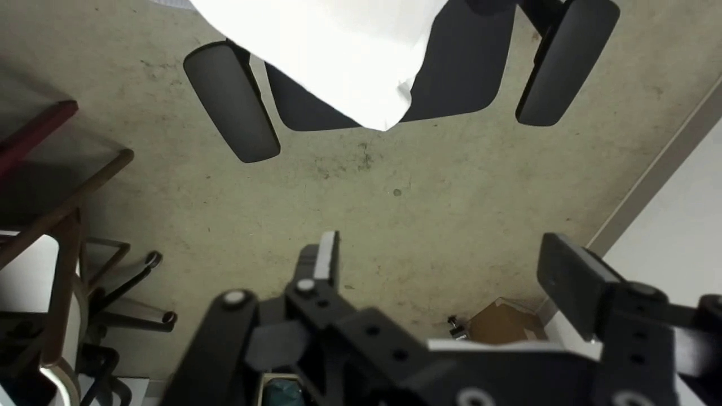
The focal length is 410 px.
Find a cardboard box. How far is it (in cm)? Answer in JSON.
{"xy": [505, 323], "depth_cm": 236.1}
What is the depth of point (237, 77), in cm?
72.4
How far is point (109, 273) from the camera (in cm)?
198.9
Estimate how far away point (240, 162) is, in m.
1.616
